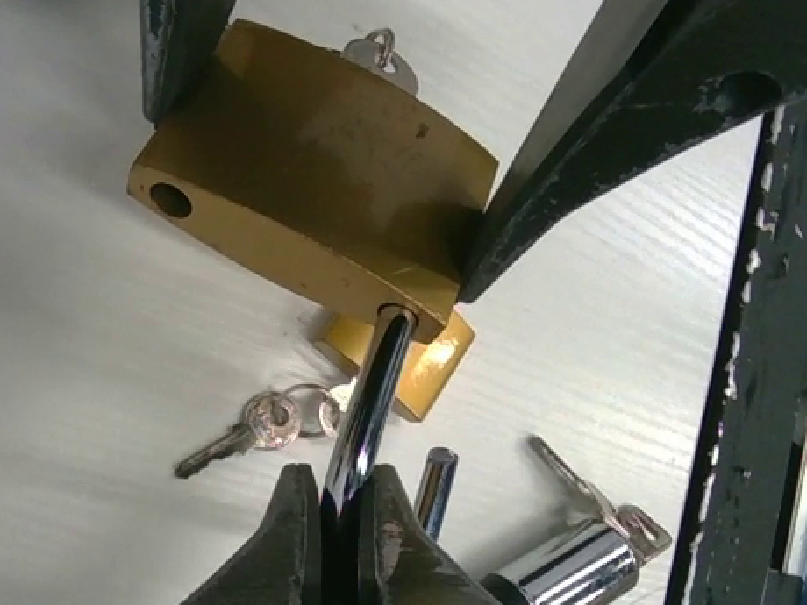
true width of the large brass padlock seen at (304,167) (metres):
0.058
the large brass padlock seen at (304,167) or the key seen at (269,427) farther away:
key
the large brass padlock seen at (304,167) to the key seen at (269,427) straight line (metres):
0.077
